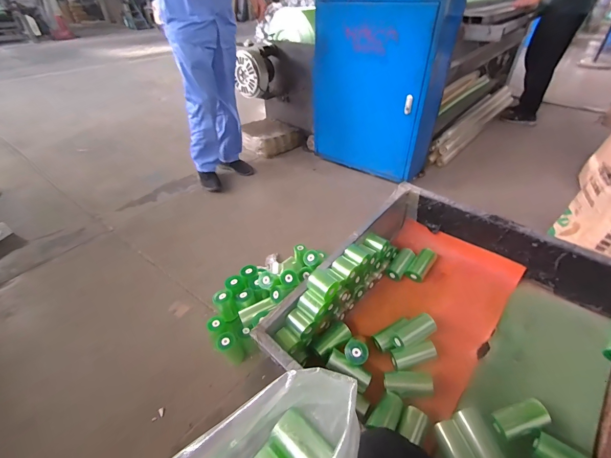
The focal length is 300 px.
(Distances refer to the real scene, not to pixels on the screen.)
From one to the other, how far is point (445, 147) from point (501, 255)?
1084 mm

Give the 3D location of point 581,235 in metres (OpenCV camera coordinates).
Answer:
(0.845, 0.021, 0.919)

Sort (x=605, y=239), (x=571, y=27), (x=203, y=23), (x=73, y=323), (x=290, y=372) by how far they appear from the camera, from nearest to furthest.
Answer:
1. (x=290, y=372)
2. (x=605, y=239)
3. (x=73, y=323)
4. (x=203, y=23)
5. (x=571, y=27)

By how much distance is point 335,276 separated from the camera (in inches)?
33.76

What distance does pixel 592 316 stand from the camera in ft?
2.833

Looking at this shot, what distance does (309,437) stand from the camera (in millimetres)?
461

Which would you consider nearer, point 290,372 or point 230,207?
point 290,372

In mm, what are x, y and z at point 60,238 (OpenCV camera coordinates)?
(-1184, 48, 1452)

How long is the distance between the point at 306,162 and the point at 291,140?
24.4 cm

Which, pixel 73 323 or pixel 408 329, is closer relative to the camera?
pixel 408 329

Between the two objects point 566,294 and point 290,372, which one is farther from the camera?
point 566,294

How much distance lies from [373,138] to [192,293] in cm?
120.4

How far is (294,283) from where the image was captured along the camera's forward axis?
904mm

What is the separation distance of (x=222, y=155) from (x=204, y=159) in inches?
4.50

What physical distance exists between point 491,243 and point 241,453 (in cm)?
95.7

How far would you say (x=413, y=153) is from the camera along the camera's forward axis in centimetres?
156.5

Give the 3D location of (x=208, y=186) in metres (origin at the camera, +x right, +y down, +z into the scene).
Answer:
(-0.552, -0.240, 1.709)

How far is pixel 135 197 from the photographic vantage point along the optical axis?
173.8 centimetres

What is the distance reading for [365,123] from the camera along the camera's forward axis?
64.59 inches

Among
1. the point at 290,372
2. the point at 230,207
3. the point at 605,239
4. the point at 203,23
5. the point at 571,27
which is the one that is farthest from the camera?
the point at 571,27

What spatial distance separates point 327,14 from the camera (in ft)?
4.824

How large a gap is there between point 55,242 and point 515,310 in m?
1.918

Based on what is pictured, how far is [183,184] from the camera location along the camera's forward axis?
1754 mm
